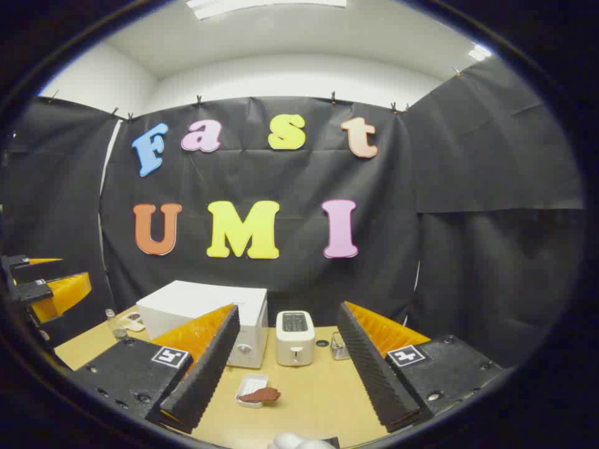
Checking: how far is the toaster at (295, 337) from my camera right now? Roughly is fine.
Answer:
53 cm.
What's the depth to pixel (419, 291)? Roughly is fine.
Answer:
93 cm.
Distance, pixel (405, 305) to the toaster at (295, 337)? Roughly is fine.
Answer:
80 cm.
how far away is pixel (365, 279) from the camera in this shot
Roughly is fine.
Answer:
98 cm.
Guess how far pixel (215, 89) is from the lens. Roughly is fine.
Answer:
92 cm.
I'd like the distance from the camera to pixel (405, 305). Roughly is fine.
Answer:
98 cm.
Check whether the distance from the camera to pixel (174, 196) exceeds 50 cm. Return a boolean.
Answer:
True
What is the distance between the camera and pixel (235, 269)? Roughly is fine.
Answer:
93 cm.
